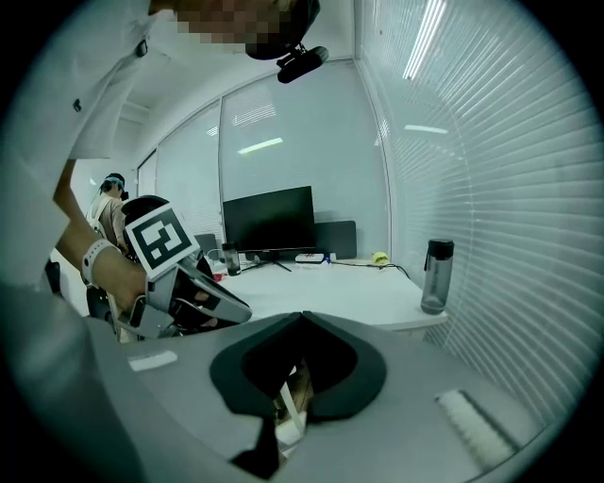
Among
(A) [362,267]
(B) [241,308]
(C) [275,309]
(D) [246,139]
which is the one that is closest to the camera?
(B) [241,308]

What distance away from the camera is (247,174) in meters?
0.998

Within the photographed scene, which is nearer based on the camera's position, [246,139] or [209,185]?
[246,139]

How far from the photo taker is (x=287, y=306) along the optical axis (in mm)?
445

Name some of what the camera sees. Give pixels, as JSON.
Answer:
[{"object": "bottle", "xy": [434, 274]}]

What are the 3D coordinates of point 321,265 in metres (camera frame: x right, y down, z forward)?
(0.110, 0.136, 0.773)

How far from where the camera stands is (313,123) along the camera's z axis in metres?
0.824

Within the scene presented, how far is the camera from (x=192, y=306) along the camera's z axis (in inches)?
5.74

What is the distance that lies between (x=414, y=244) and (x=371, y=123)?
828 mm

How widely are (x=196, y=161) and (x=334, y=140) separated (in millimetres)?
1283

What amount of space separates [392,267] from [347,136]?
855mm

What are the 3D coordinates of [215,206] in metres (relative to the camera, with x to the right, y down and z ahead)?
(-0.736, -0.299, 1.103)

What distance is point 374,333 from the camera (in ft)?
0.218

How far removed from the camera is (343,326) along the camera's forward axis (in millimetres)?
78

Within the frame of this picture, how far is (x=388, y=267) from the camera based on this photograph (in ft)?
2.225

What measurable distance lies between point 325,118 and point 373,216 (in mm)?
751

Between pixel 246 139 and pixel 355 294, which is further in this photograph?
pixel 246 139

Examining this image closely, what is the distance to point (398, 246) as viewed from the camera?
74.5 centimetres
